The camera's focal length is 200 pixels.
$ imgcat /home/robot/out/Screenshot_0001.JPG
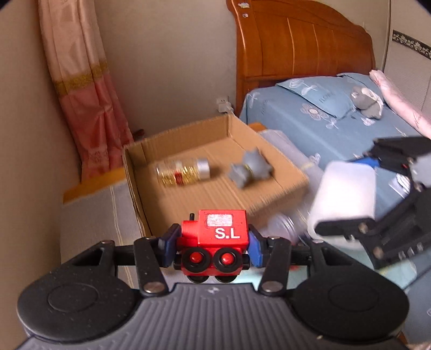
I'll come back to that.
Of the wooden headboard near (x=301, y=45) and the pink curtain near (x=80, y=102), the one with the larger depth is the wooden headboard.
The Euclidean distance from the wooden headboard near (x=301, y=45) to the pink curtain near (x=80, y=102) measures 49.4 inches.
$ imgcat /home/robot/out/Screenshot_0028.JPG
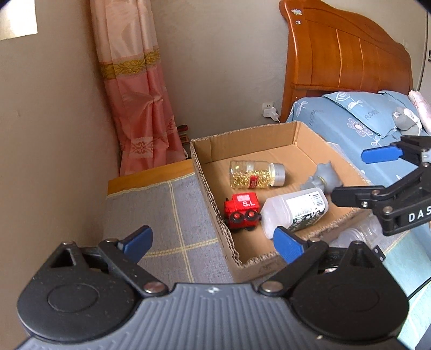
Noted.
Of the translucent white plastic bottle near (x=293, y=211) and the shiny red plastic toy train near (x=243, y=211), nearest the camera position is the translucent white plastic bottle.
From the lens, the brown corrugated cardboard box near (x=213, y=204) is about 10.0 inches away.
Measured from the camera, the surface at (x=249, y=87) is 42.0 inches away.
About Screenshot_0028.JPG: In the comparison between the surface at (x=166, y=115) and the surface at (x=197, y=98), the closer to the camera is the surface at (x=166, y=115).
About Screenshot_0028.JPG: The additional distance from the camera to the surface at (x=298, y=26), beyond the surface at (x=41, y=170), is 20.1 inches.
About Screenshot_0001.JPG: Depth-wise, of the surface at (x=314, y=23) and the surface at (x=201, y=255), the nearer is the surface at (x=201, y=255).
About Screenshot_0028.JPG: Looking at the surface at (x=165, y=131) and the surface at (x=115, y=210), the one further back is the surface at (x=165, y=131).
